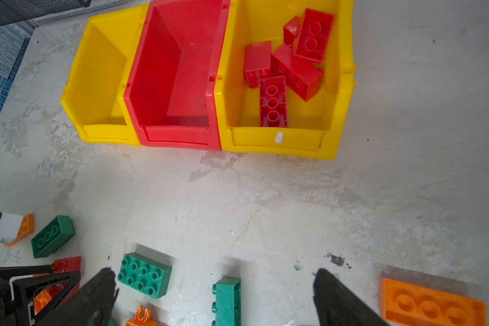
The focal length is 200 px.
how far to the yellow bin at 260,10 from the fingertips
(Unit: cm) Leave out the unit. 28.8
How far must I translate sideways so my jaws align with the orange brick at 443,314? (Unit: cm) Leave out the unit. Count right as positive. +18.6
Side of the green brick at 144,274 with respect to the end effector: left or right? left
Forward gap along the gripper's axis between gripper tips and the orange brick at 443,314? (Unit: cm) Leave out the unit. 3.3
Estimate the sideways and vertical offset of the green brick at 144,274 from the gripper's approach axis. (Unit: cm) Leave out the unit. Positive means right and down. (-8.3, +12.9)
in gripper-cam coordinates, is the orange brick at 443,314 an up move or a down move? down
